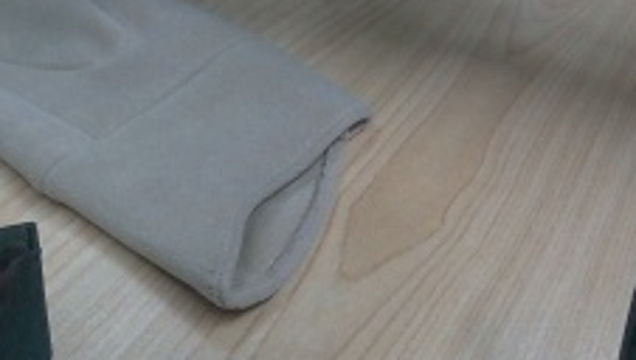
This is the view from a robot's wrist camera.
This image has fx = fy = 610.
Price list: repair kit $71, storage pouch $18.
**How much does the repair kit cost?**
$71

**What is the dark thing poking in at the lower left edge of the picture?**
It looks like part of the gripper's dark finger or jaw.

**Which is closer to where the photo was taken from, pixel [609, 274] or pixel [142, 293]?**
pixel [142, 293]

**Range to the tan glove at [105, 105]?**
177 mm

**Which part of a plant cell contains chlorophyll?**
The chloroplasts

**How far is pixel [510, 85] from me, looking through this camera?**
218 mm

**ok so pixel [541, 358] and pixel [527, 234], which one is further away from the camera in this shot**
pixel [527, 234]

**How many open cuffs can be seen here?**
Just one

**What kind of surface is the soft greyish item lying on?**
A light wood-grain surface

